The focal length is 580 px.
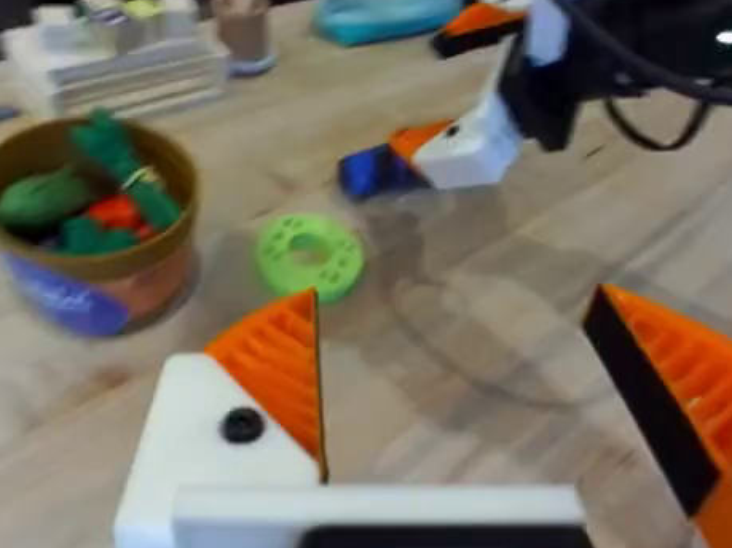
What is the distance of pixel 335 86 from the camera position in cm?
67.1

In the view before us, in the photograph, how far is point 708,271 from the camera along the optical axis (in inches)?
23.48

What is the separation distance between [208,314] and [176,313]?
0.023 m

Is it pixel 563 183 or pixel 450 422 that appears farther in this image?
pixel 563 183

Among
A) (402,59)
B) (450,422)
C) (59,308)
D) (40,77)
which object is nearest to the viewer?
(59,308)

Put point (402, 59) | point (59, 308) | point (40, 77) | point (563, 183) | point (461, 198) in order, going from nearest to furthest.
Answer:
1. point (59, 308)
2. point (40, 77)
3. point (461, 198)
4. point (563, 183)
5. point (402, 59)

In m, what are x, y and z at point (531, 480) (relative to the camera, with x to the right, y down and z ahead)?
(0.114, 0.143, 0.411)

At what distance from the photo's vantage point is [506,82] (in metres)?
0.366

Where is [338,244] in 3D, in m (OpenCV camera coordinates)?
(-0.023, -0.024, 0.484)

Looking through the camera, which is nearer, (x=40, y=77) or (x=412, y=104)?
(x=40, y=77)

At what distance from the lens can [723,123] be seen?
2.666 feet

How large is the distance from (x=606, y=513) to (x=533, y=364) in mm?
116

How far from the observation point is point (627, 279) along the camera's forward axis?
0.561 m

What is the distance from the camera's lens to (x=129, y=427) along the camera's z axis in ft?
1.188

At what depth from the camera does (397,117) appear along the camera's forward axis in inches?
25.90

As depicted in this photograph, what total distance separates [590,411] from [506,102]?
0.242m

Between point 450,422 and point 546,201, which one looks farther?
point 546,201

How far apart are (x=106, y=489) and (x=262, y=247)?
0.685 ft

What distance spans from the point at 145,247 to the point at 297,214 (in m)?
0.174

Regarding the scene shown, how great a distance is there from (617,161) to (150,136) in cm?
52.7

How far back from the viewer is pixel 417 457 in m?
0.398

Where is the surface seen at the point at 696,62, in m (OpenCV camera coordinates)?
(0.179, -0.115, 0.336)

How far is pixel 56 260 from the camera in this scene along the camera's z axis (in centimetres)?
31.6
